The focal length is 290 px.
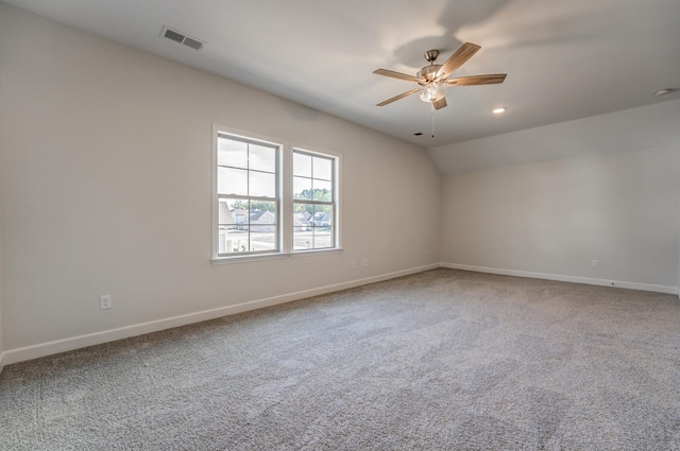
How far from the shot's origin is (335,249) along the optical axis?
15.4 feet

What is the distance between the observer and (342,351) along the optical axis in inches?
103

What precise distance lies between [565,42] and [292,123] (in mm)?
3100

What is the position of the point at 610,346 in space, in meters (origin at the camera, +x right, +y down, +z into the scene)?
(2.52, 1.13, 2.71)

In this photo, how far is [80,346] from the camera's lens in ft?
8.51

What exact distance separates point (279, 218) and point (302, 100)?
1.67 metres

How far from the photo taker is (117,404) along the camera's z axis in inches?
72.1

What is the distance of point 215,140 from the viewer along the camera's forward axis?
3.37 meters

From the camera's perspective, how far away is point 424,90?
289 cm

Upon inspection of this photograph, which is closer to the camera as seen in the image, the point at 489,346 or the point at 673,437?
the point at 673,437

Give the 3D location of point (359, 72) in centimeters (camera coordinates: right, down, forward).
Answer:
(22, -171, 324)

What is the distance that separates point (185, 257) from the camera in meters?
3.17

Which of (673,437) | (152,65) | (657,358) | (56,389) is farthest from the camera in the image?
(152,65)

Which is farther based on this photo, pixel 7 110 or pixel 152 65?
pixel 152 65

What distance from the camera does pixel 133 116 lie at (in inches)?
112

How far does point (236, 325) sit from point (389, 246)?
336 centimetres

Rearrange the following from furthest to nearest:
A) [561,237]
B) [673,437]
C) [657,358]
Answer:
1. [561,237]
2. [657,358]
3. [673,437]

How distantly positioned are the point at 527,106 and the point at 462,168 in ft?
8.61

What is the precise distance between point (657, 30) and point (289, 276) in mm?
4485

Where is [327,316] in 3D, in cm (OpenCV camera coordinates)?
(-15, 110, 351)

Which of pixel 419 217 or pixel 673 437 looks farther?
pixel 419 217

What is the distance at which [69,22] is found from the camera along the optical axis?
2488mm

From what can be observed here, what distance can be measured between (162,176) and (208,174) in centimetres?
47
